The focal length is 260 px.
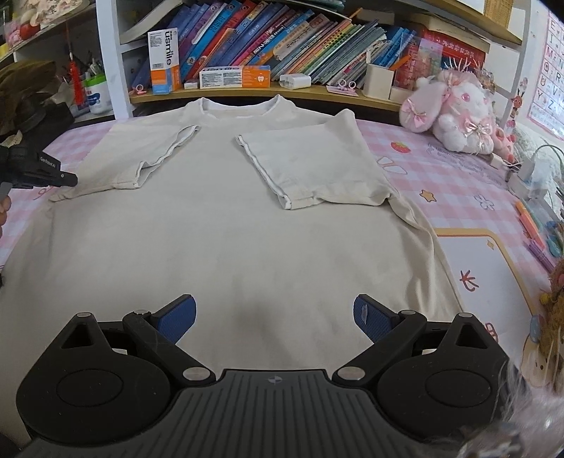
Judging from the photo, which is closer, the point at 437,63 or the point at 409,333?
the point at 409,333

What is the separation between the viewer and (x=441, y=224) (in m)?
0.270

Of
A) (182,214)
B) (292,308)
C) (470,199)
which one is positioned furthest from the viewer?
(470,199)

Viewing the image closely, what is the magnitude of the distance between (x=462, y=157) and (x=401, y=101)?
6.98 inches

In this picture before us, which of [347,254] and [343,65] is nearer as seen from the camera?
[347,254]

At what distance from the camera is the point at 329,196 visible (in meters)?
0.274

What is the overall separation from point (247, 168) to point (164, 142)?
0.158 m

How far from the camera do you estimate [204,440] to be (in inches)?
1.40

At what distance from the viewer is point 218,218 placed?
0.256 metres

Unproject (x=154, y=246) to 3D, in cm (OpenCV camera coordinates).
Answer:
(-11.0, 1.1, 22.9)

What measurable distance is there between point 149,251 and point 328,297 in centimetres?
16.2

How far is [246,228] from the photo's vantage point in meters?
0.248

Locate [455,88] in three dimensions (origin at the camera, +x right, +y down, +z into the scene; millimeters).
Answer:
(357, -286, 361)

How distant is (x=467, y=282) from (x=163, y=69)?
0.595m

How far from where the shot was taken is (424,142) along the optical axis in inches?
16.99

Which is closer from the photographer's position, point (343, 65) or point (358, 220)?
point (358, 220)

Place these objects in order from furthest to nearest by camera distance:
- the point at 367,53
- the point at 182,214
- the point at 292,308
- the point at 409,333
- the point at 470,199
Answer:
the point at 367,53, the point at 470,199, the point at 182,214, the point at 292,308, the point at 409,333

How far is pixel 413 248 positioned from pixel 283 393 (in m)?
0.230

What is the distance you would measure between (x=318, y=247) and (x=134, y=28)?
0.560m

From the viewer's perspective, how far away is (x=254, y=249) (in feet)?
0.757

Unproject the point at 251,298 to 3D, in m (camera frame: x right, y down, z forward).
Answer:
(-0.016, 0.048, 0.198)

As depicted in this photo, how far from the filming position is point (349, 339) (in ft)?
0.575

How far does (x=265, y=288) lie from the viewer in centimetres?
20.4
